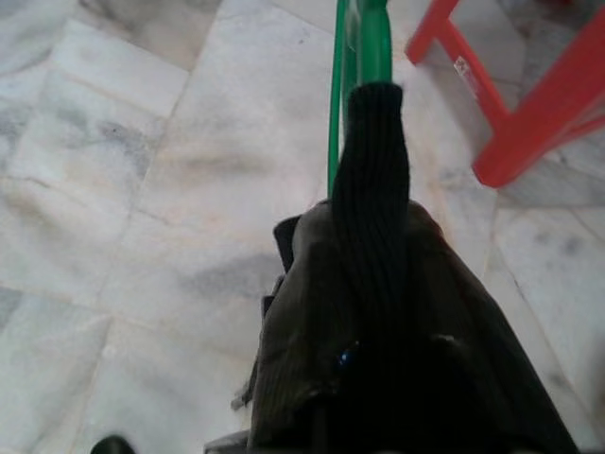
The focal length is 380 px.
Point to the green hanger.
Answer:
[359,39]

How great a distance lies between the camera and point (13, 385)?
0.649m

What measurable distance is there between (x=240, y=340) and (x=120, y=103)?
52.6 cm

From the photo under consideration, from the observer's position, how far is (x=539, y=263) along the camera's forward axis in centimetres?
67.9

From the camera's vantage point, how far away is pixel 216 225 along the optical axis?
700 millimetres

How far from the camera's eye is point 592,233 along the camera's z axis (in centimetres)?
68.7

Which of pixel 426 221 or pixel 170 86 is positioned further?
pixel 170 86

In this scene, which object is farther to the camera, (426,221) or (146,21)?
(146,21)

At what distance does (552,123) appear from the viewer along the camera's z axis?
1.749 ft

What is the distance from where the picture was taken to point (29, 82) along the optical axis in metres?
0.787

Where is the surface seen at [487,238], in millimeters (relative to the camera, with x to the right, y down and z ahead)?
(332, 30, 688)

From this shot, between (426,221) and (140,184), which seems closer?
(426,221)

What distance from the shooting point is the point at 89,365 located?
652 millimetres

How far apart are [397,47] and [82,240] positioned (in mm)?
717

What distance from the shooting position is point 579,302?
663mm

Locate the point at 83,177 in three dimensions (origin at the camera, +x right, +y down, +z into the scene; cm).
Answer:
(-42.6, -8.7, 73.2)

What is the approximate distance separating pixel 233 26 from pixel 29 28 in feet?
1.457

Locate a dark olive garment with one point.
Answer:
(311, 321)

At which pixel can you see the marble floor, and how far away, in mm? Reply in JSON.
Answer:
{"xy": [142, 190], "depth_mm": 721}

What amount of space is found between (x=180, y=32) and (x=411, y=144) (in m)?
0.531

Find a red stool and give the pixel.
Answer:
(530,104)
